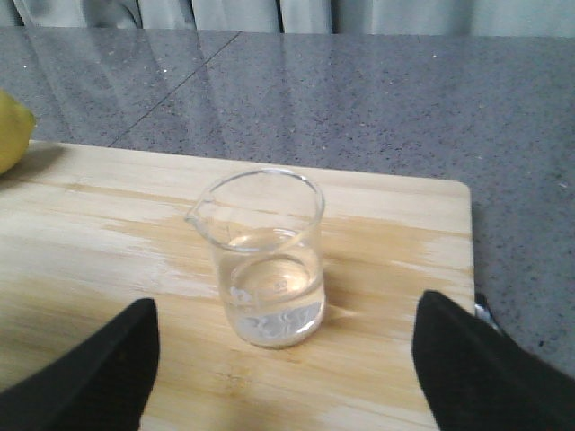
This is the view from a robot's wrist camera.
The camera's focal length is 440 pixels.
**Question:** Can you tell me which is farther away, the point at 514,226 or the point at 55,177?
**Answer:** The point at 55,177.

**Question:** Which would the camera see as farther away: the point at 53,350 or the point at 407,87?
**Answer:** The point at 407,87.

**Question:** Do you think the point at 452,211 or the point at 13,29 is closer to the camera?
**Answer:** The point at 452,211.

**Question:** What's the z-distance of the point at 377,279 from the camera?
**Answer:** Approximately 0.205 metres.

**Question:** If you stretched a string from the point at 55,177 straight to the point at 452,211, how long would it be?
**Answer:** Approximately 0.250 metres.

